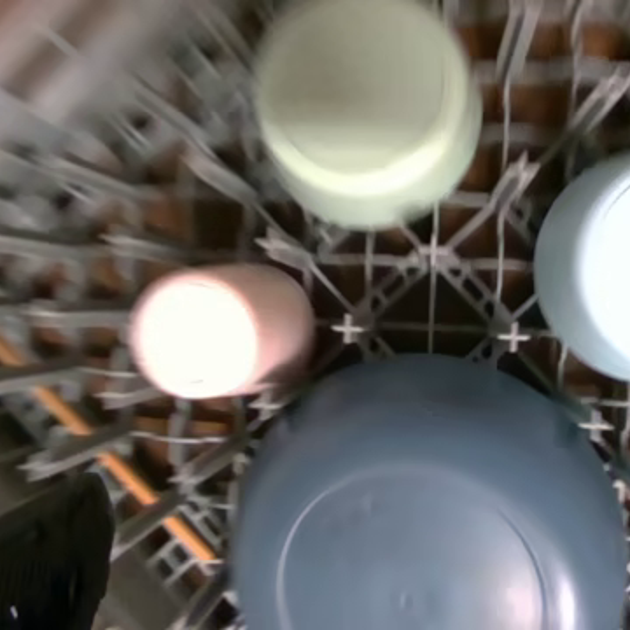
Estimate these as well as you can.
### how far forward must the claw go to be level with the small pink cup
Round it.
6 inches from the fingertips.

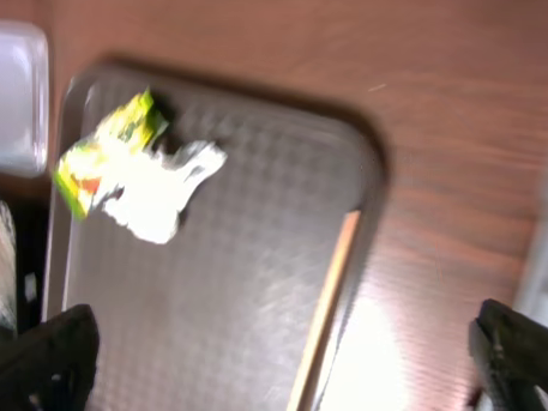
### how far forward must the claw go to be level with the yellow-green snack wrapper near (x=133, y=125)
Round it.
10 inches from the fingertips.

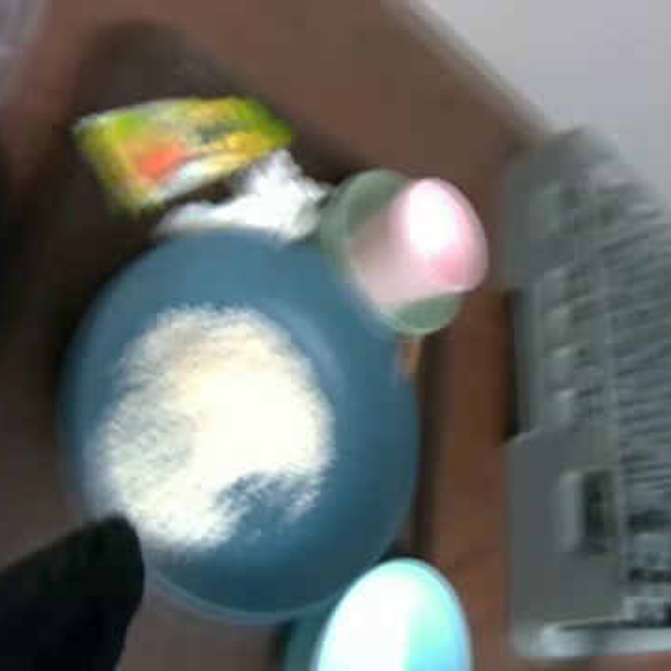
### how far forward must the claw go to be level with the pink cup
Round it.
11 inches from the fingertips.

